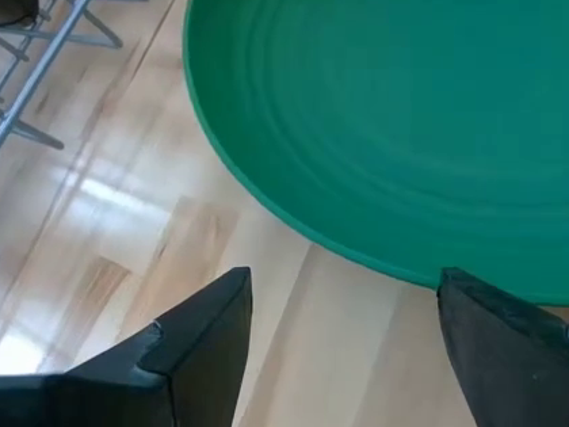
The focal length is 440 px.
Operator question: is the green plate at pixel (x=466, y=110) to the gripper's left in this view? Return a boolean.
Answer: false
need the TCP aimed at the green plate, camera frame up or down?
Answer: up
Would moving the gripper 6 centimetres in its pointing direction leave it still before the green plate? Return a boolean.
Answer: true
